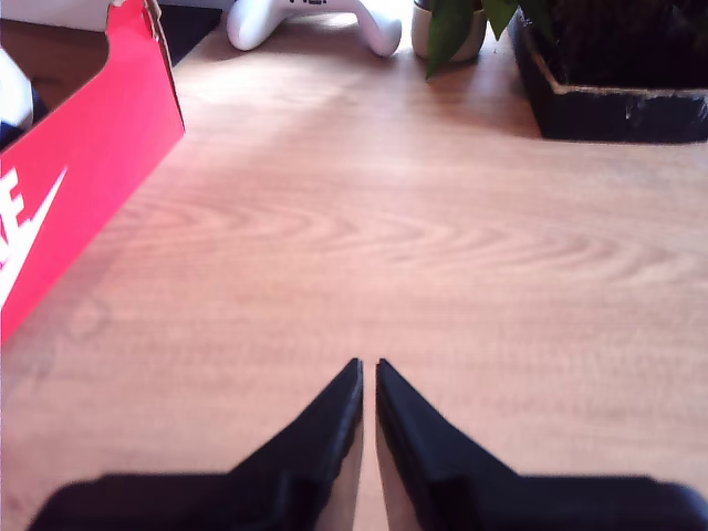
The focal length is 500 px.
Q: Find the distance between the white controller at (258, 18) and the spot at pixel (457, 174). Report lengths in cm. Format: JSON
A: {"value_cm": 25.1}
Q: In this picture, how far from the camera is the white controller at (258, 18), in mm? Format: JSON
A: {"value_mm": 449}
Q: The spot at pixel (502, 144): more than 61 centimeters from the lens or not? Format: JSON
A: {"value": false}
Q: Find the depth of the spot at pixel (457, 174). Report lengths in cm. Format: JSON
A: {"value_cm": 33.1}
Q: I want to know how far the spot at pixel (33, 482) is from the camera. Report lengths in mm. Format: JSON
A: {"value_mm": 199}
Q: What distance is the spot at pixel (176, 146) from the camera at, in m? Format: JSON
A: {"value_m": 0.358}
